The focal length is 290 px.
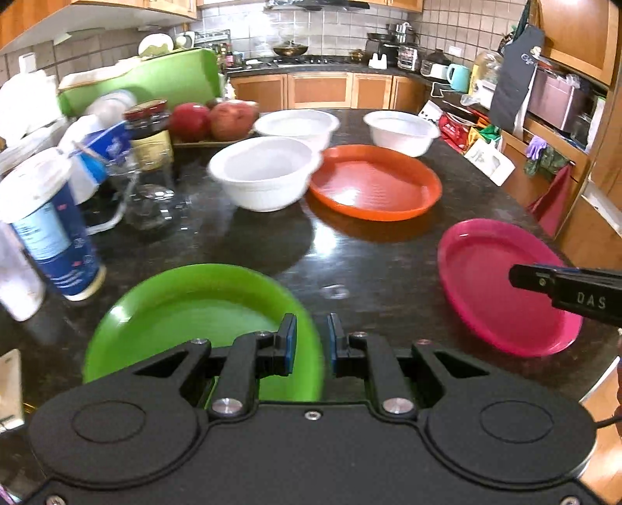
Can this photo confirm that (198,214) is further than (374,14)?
No

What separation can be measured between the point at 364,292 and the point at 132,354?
224 millimetres

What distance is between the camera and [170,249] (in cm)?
31.0

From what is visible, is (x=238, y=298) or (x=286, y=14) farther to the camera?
(x=286, y=14)

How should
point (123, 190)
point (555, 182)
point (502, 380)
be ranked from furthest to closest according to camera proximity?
point (555, 182) → point (123, 190) → point (502, 380)

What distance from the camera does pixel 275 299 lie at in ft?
0.786

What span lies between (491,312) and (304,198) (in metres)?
0.271

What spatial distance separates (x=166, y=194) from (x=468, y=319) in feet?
1.234

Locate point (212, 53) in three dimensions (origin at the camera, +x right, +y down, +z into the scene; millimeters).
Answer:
(-226, -439, 490)

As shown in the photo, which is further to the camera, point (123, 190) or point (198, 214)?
point (198, 214)

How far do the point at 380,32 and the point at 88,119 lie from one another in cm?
334.9

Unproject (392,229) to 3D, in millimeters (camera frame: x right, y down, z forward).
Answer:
(94, -31, 345)

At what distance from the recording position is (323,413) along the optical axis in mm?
58

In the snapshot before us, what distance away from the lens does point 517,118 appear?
123.0 centimetres

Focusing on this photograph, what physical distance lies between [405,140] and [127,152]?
0.423 metres

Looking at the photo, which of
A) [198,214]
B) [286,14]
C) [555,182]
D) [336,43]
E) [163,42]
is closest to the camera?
[198,214]

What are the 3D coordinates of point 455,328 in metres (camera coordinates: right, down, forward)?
(0.132, 0.069, 0.245)

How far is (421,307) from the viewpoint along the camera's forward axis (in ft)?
0.859

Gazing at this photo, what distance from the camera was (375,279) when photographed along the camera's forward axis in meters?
0.287

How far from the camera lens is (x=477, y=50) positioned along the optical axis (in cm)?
167.2

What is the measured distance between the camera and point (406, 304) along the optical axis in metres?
0.264

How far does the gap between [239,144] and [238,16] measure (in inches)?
116.79

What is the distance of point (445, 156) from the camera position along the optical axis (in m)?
0.516
